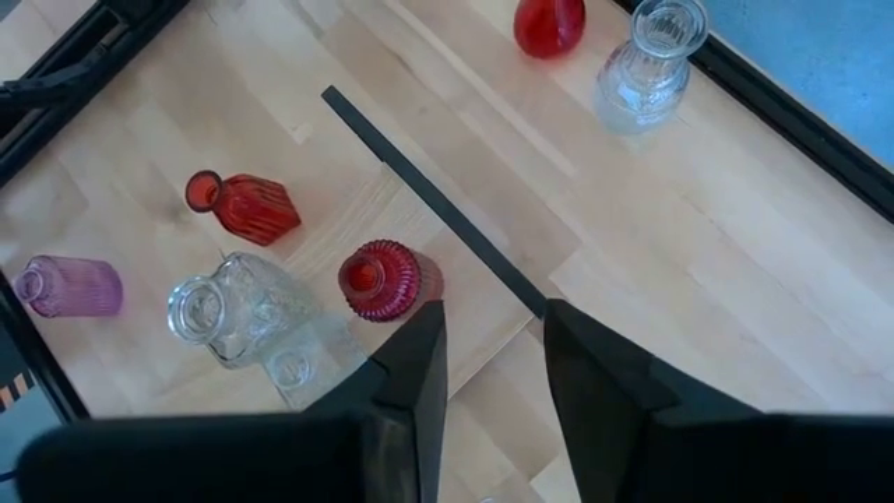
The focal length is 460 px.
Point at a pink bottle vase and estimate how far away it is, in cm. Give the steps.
Pixel: (70, 287)
Edge pixels: (67, 257), (67, 316)
Size in pixels = 316 − 257 = 59 px
True size ≈ 6.2 cm
Depth = focal length × true size ÷ size in pixels = 460 × 6.2 ÷ 59 = 48.3 cm
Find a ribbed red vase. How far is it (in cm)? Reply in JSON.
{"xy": [389, 277], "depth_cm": 29.5}
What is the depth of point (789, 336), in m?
0.387
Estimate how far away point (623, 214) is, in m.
0.427
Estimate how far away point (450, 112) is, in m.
0.471
